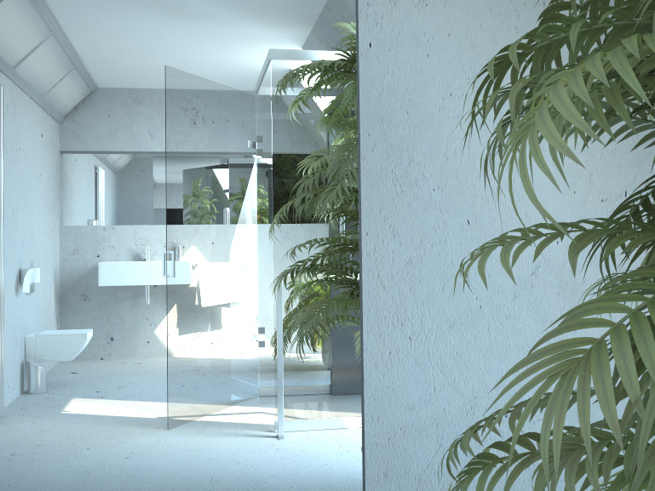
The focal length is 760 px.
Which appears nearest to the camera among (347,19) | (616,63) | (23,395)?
(616,63)

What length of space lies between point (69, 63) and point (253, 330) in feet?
2.62

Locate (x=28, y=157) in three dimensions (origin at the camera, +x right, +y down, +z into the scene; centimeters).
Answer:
(-72, -21, 181)

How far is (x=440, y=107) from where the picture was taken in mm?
1976

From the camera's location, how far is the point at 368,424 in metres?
1.94

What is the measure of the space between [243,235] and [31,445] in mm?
708

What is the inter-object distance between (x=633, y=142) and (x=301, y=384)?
112cm

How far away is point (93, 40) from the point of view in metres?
1.84

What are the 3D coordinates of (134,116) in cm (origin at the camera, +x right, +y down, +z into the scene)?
(-48, -32, 186)

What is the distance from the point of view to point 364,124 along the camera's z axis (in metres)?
1.94

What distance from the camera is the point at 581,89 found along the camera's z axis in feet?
2.37

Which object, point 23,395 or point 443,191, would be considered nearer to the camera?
point 23,395

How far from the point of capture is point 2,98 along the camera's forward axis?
1.80 meters

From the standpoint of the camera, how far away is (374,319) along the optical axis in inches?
76.5

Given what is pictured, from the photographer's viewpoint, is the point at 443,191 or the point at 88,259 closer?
the point at 88,259

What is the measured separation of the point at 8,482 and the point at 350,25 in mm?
1405

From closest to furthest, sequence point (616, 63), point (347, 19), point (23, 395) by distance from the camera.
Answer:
point (616, 63) → point (23, 395) → point (347, 19)

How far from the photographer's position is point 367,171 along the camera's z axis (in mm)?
1941

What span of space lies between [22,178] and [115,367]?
0.51m

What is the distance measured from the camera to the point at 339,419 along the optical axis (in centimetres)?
194

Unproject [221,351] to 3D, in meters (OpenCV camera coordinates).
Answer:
(-0.27, 0.27, 1.89)

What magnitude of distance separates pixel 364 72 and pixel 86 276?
0.87 metres

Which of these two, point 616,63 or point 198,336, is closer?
point 616,63
